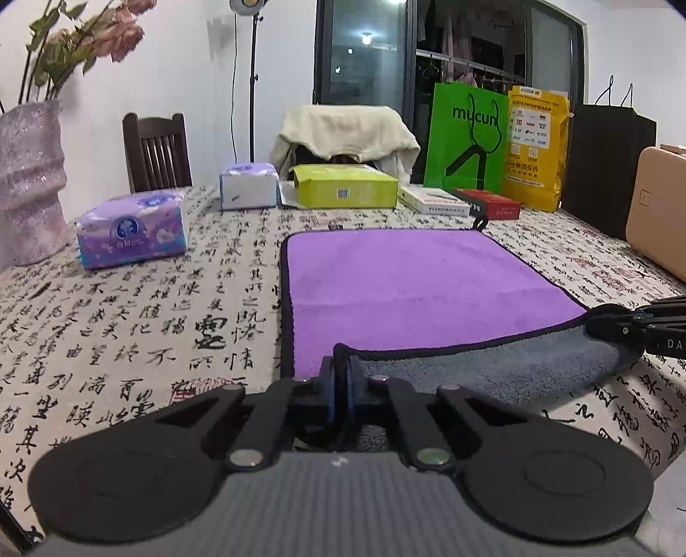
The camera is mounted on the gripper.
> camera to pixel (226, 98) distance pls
1.486 meters
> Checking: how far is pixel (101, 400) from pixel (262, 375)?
0.107 meters
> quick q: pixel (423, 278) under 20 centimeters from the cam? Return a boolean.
False
